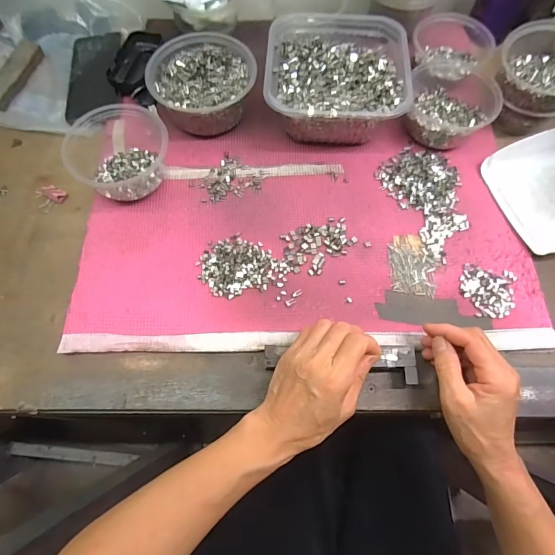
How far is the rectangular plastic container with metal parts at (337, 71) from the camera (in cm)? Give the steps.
Edge pixels: (263, 79), (411, 79)
Actual size ≈ 19.2 cm
Apparent size = 411 − 263 = 148 px
Focal length ≈ 370 px
Depth = focal length × actual size ÷ apparent size = 370 × 19.2 ÷ 148 = 48.0 cm
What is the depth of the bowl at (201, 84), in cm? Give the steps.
Edge pixels: (145, 80), (256, 80)
Actual size ≈ 14.7 cm
Apparent size = 256 − 145 = 111 px
Depth = focal length × actual size ÷ apparent size = 370 × 14.7 ÷ 111 = 49.0 cm
